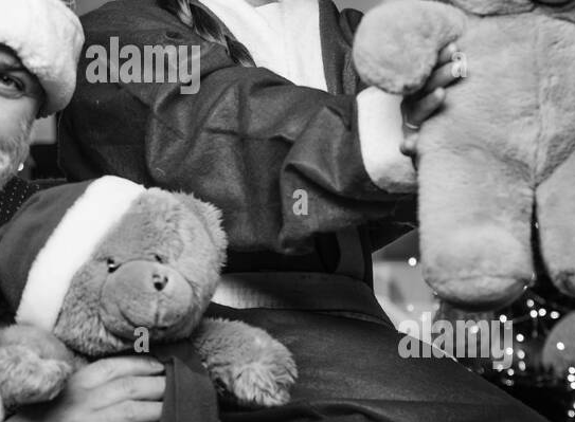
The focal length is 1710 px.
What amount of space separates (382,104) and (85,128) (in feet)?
1.47

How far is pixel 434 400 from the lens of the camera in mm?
1890

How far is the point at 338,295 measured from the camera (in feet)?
6.53

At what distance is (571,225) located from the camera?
1664 millimetres

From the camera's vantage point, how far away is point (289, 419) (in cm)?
180

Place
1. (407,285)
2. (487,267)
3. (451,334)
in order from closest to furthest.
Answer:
1. (487,267)
2. (451,334)
3. (407,285)

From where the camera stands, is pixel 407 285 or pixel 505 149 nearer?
pixel 505 149

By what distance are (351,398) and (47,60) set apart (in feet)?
1.61

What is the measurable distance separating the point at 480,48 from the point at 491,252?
0.22m

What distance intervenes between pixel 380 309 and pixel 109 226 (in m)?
0.50

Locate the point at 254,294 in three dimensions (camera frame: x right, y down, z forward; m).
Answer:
(-0.04, 0.09, 1.95)

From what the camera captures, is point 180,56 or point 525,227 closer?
point 525,227

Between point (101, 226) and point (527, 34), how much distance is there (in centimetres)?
46

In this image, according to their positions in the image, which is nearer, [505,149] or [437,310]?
[505,149]

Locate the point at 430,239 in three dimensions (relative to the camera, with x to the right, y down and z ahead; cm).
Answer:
(14, 3, 165)

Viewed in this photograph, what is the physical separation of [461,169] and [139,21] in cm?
54

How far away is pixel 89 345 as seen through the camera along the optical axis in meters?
1.67

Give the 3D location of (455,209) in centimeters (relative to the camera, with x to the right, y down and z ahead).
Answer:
(16, 0, 165)

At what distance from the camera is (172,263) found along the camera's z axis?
1.65 m

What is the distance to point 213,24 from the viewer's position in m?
2.05

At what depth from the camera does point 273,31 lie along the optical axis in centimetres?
212

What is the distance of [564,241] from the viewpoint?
166 cm

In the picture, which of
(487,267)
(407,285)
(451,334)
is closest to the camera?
(487,267)
